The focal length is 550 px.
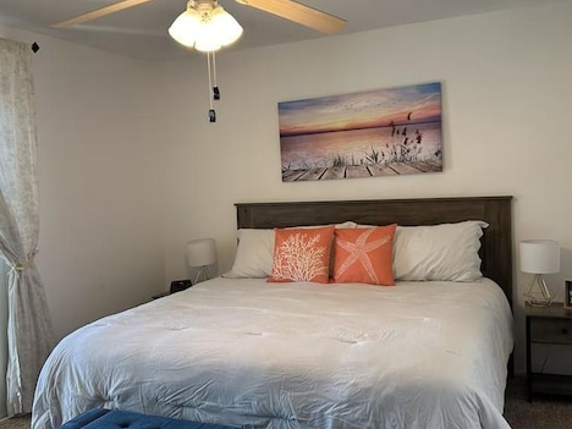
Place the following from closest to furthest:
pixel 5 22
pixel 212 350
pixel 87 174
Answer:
pixel 212 350, pixel 5 22, pixel 87 174

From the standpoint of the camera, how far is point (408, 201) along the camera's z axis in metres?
3.79

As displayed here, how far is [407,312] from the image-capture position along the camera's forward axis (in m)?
2.63

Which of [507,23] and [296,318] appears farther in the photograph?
[507,23]

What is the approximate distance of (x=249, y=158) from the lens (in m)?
4.30

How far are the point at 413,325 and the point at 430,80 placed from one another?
2.00 metres

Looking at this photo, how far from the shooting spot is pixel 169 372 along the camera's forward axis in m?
2.20

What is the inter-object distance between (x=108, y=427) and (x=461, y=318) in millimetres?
1573

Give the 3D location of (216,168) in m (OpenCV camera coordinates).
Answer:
(-0.56, -0.38, 4.42)

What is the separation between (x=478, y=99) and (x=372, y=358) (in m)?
2.28

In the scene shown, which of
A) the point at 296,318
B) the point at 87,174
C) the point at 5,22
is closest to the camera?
the point at 296,318

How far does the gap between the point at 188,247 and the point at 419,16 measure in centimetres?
229

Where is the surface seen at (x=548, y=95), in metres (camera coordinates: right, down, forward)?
(1.66, -0.75, 3.48)

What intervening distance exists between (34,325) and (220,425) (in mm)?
1789

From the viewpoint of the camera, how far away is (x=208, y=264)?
4193mm

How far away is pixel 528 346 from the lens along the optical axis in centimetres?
311

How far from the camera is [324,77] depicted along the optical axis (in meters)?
4.03

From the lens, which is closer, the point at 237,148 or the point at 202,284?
the point at 202,284

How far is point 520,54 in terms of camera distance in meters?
3.53

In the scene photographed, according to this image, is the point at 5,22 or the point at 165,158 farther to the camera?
the point at 165,158

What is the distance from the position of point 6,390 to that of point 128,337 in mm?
1379

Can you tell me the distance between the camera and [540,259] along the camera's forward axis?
322 cm

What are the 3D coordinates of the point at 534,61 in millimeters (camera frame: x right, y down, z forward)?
(1580, -970, 3497)
